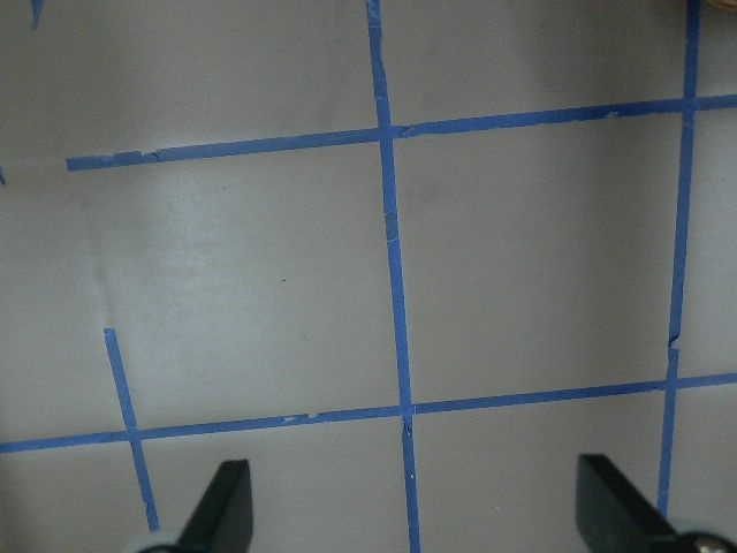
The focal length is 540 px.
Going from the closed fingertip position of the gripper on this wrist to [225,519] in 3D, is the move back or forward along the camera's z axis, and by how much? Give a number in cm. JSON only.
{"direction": "back", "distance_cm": 3.9}

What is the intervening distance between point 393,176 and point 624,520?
1.099 ft

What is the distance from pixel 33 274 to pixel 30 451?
168 millimetres

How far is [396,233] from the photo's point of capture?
17.10 inches

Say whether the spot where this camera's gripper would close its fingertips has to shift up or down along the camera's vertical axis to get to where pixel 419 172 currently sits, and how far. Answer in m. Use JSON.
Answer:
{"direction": "up", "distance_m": 0.140}

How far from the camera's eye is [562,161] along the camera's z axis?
16.60 inches

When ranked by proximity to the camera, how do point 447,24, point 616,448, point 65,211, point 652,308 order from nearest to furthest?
1. point 447,24
2. point 65,211
3. point 652,308
4. point 616,448

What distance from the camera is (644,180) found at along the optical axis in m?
0.427

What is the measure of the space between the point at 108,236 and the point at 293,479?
0.268 meters

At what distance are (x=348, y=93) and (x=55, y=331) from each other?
31.3 centimetres

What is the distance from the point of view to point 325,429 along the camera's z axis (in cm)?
48.1

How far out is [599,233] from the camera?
0.438 m

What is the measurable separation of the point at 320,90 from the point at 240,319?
0.646ft

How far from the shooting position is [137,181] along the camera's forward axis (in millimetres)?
419

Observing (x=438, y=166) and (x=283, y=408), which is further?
(x=283, y=408)

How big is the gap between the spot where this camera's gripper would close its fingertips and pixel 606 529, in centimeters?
5.5

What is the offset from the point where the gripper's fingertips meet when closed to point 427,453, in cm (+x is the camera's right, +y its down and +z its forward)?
(4.0, 10.4, 33.0)

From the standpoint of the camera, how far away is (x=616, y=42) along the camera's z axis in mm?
399

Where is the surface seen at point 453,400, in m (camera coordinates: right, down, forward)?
(0.073, 0.110, 0.477)

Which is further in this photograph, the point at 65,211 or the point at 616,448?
the point at 616,448

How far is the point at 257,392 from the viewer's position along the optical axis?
1.544ft

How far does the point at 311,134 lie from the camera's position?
41.2 centimetres

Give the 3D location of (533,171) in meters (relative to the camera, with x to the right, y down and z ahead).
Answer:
(0.129, -0.083, 0.423)

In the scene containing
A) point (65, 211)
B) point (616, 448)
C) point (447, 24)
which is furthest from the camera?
point (616, 448)

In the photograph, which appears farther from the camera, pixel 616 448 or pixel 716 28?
pixel 616 448

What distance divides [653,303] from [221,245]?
1.199ft

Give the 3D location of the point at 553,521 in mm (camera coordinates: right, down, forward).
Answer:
(175, 235, 514)
